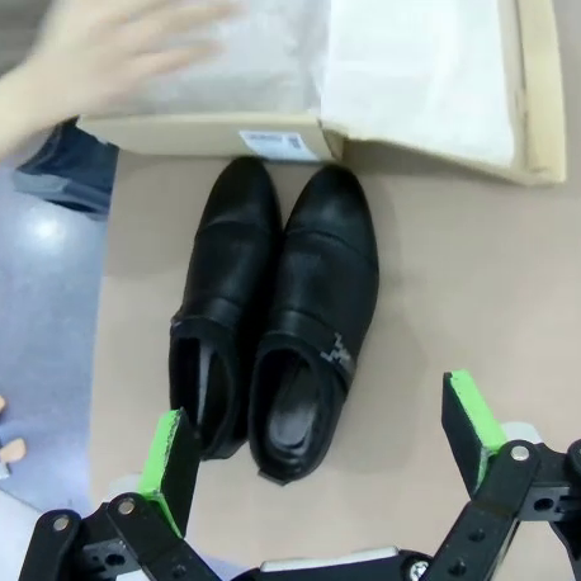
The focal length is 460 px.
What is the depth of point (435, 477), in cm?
39.2
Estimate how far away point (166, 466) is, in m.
0.113
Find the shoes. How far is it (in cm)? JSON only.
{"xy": [275, 319], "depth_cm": 35.1}
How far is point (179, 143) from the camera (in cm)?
41.0
